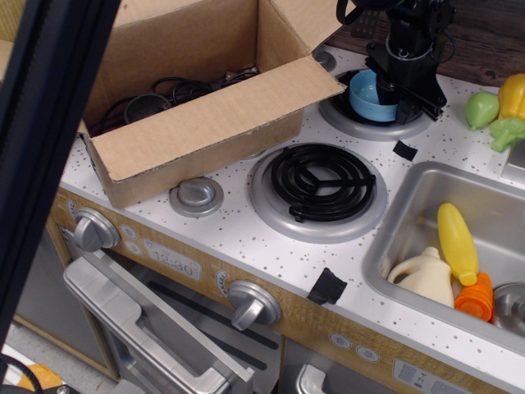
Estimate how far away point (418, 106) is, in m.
0.500
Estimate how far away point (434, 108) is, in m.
0.482
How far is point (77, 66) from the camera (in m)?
0.162
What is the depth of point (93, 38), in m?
0.162
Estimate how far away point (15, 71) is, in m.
0.161
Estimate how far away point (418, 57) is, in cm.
44.1
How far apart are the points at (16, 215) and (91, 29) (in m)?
0.067
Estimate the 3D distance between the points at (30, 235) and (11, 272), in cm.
1.5
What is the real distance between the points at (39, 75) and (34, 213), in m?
0.049
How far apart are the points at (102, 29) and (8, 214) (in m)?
0.069
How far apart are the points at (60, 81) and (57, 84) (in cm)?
0.2
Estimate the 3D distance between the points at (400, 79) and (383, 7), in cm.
16.0
